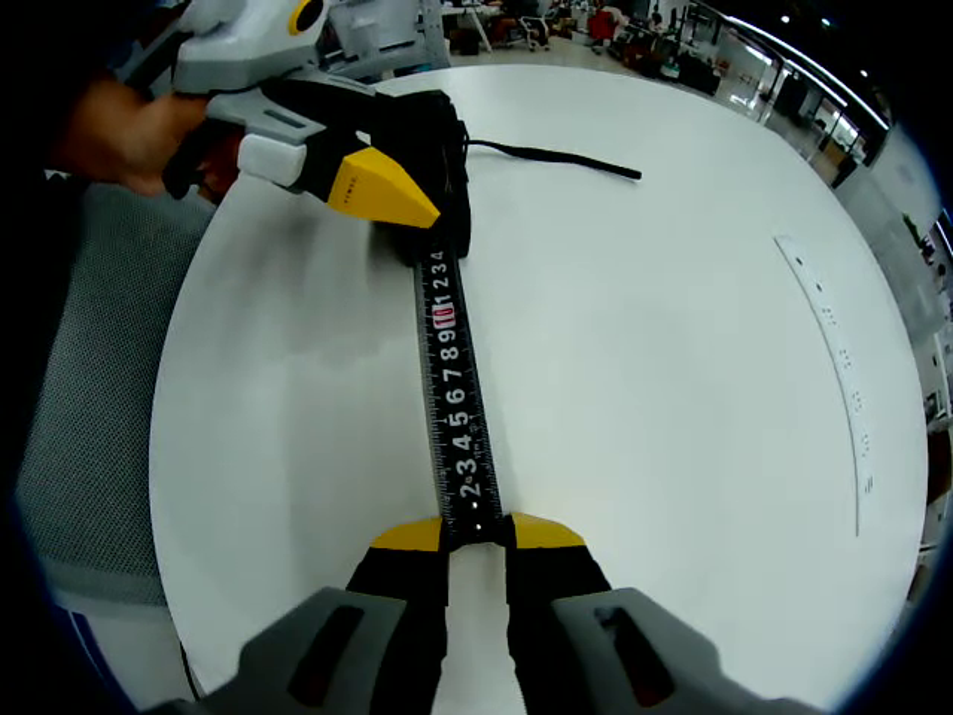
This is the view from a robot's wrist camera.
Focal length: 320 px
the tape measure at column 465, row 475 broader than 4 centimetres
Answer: Nope
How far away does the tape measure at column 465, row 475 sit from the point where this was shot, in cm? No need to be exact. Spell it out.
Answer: Eleven centimetres
